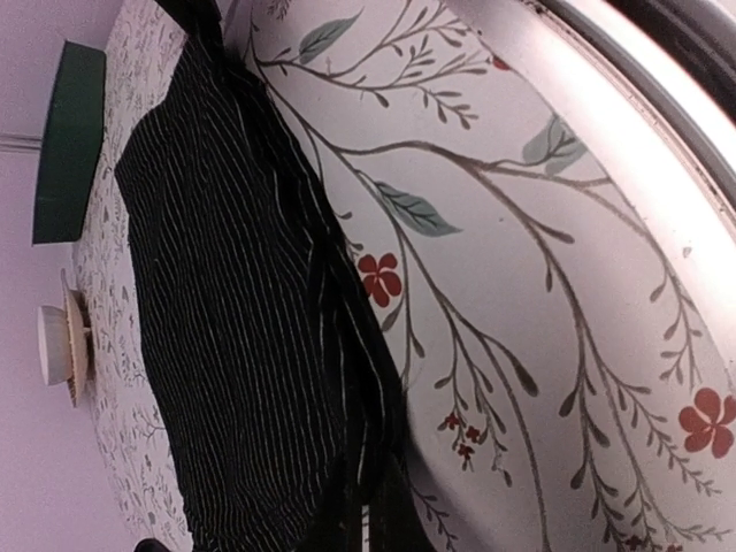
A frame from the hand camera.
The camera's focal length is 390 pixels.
* **deeper of the point at column 147, row 209 and the point at column 527, row 179:** The point at column 147, row 209.
* **camera depth of the point at column 358, row 319:** 11 centimetres.
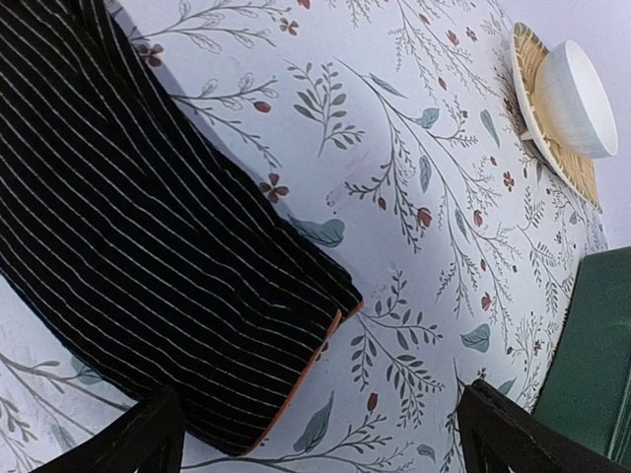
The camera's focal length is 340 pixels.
* **deeper of the point at column 181, row 181 and the point at column 395, row 398:** The point at column 395, row 398.
* **camera depth of the point at column 193, row 46:** 13 centimetres.
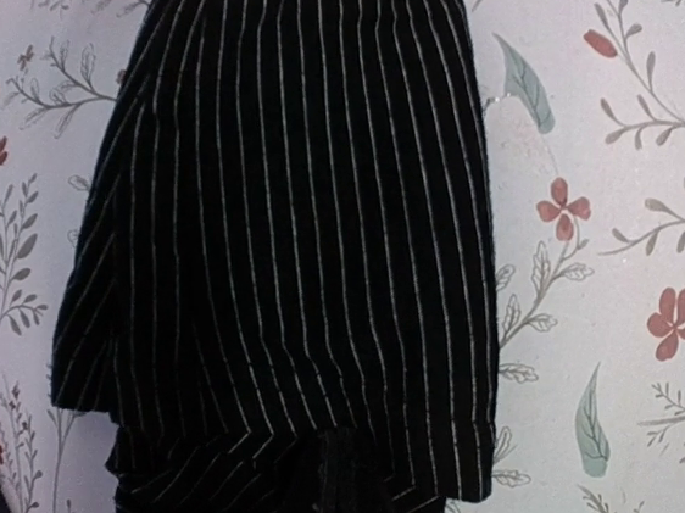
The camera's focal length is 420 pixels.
* **deeper of the point at column 232, row 497 and the point at column 42, row 221:** The point at column 42, row 221.
* **camera depth of the point at column 543, row 334:** 9 centimetres.
